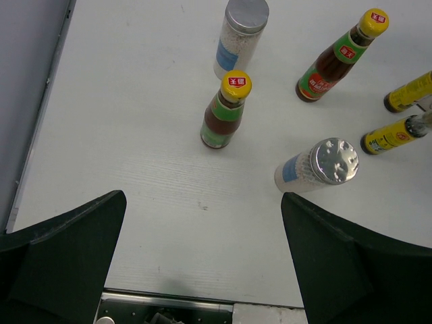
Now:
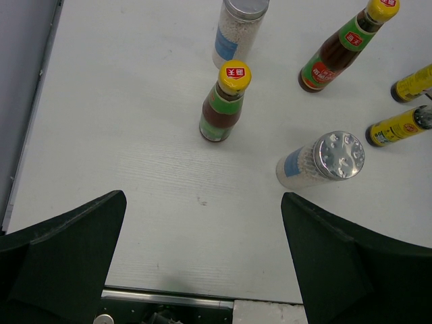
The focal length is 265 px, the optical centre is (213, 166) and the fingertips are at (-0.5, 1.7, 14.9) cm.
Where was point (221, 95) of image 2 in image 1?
[223, 103]
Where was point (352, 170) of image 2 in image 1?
[347, 175]
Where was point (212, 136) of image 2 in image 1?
[213, 143]
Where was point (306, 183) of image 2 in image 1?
[304, 188]
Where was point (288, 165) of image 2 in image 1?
[286, 171]
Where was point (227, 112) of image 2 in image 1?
[228, 119]
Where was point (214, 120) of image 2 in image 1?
[216, 127]
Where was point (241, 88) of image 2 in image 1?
[242, 96]
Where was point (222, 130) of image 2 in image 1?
[223, 137]
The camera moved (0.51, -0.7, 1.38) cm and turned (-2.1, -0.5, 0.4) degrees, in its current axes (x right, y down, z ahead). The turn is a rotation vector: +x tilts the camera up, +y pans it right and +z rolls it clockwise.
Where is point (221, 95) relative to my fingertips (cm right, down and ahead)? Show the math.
In image 1: (223, 103)
Lens distortion: small
With the camera's turn undone = (223, 103) rotated by (2.1, 0.5, -0.4) degrees = (225, 93)
Shift in x = 225 − 221 = 4 px, too small to triangulate
Depth ≈ 28.0 cm
Right of the camera = (x − centre x) × depth / focal length = (221 − 213) × 28.0 / 265 = 0.8 cm
Down from the camera = (y − centre y) × depth / focal length = (95 − 166) × 28.0 / 265 = -7.5 cm
Offset = (right, down, depth) − fingertips = (0.8, -7.5, 28.0) − (-0.5, 1.7, 14.9) = (1.3, -9.2, 13.1) cm
Would closing now pinch that exact spot? no
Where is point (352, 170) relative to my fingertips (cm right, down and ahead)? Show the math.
In image 1: (347, 175)
Lens distortion: small
With the camera's turn undone = (347, 175) rotated by (2.1, 0.5, -0.4) degrees = (350, 164)
Shift in y = 164 − 170 = -6 px, too small to triangulate
Depth ≈ 29.7 cm
Right of the camera ≈ 15.8 cm
Down from the camera ≈ 0.5 cm
Offset = (right, down, depth) − fingertips = (15.8, 0.5, 29.7) − (-0.5, 1.7, 14.9) = (16.3, -1.2, 14.8) cm
Would closing now pinch that exact spot? no
